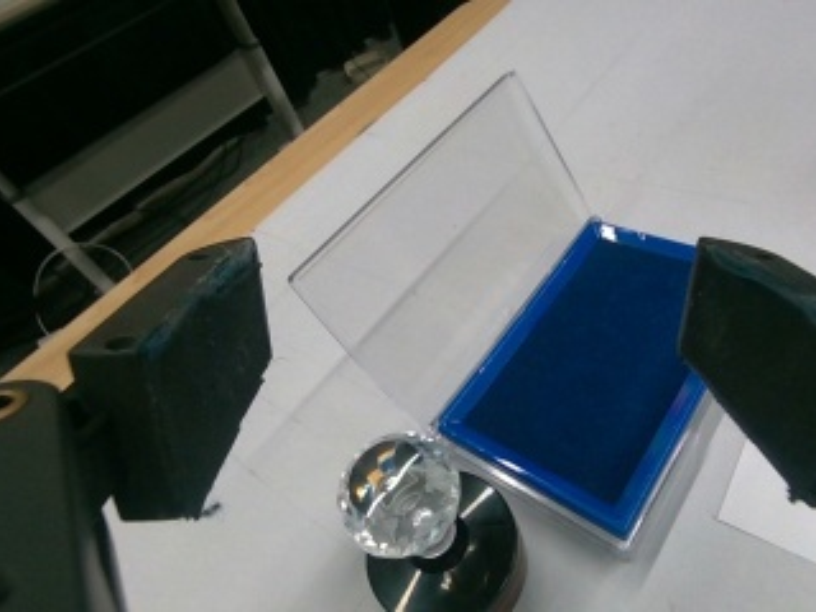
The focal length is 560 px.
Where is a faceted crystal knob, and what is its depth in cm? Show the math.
Location: (401, 498)
Edges: (399, 434), (399, 557)
Size in the image = 557 − 434 = 123 px
Real size ≈ 3.2 cm
Distance from the camera = focal length × real size ÷ size in the image = 560 × 3.2 ÷ 123 = 14.6 cm
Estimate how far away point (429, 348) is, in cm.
24.1
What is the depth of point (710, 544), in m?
0.184
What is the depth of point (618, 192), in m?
0.312
